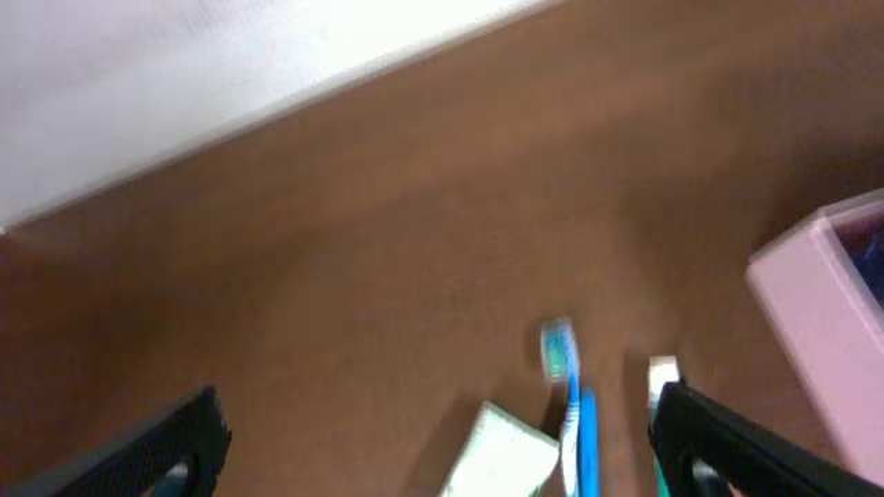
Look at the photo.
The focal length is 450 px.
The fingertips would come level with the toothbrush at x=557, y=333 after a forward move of 20 centimeters.
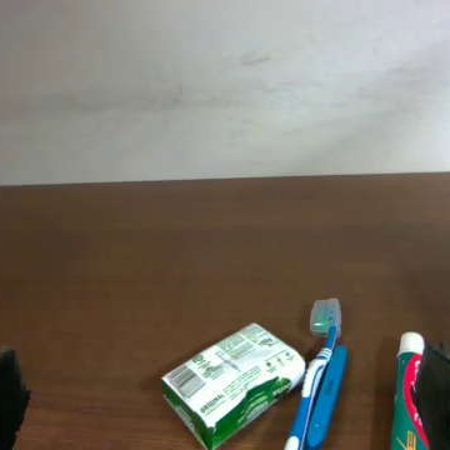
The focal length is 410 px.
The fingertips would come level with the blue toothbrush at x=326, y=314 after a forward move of 20 centimeters.
